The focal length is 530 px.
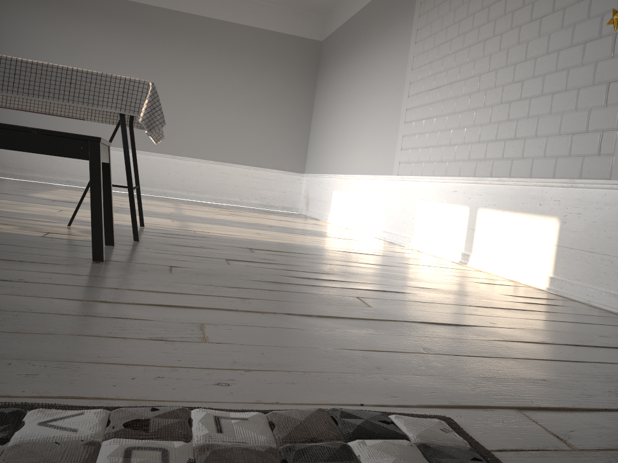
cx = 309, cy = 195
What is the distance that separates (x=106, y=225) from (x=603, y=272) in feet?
7.53

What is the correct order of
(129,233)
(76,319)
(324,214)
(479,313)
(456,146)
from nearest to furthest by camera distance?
1. (76,319)
2. (479,313)
3. (129,233)
4. (456,146)
5. (324,214)

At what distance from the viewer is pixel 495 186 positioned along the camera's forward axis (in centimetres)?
341

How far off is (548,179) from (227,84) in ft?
18.5

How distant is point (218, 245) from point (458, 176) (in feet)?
6.07

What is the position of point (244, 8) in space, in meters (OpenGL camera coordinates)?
(-0.94, 2.71, -7.75)

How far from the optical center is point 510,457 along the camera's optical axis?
81cm

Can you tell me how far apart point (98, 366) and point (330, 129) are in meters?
6.28

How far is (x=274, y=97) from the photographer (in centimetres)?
792

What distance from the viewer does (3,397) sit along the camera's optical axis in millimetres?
791

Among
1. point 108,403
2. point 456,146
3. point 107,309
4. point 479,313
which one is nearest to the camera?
point 108,403

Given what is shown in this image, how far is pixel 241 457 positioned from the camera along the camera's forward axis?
66 centimetres

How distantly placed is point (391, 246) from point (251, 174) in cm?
393

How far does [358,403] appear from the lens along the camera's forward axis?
3.10 ft

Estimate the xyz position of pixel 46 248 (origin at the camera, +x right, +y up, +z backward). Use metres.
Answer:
(-1.04, -0.21, -2.12)

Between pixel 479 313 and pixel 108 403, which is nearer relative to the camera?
pixel 108 403

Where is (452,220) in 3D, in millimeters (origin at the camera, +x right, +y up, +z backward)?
(1037, -187, -3848)

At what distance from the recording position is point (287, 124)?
7986 mm

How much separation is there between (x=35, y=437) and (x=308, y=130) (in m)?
7.54

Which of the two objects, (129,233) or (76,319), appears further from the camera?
(129,233)

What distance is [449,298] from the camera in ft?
7.16

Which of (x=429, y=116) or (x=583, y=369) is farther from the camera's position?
(x=429, y=116)

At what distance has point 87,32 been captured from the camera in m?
7.21
